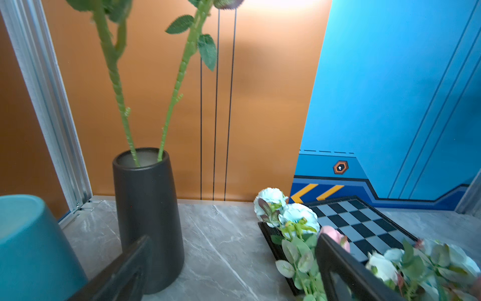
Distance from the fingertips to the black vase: 18.5 centimetres.
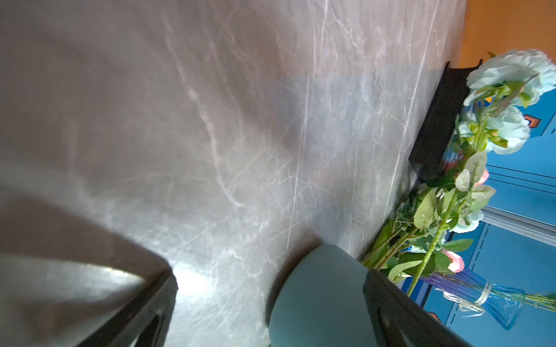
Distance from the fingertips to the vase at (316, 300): 6.7 centimetres.
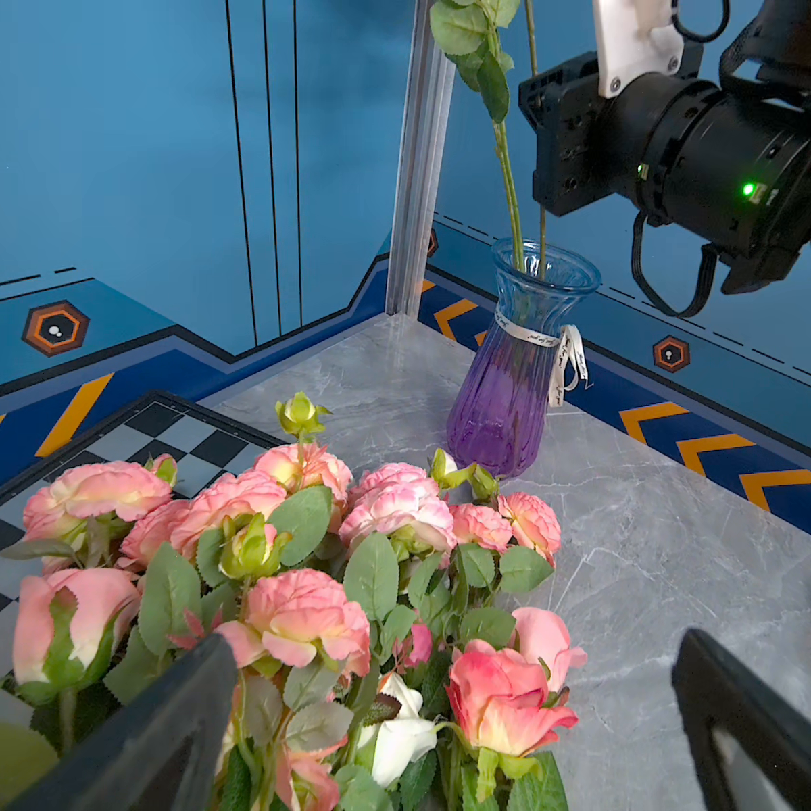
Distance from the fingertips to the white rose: 20.5 centimetres.
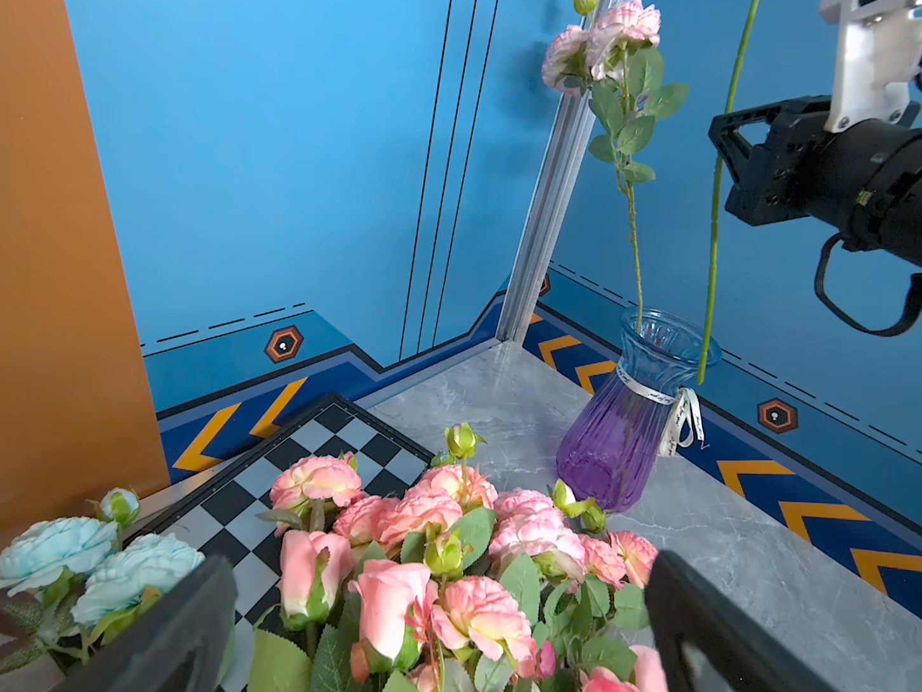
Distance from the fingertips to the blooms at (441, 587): 22.6 centimetres.
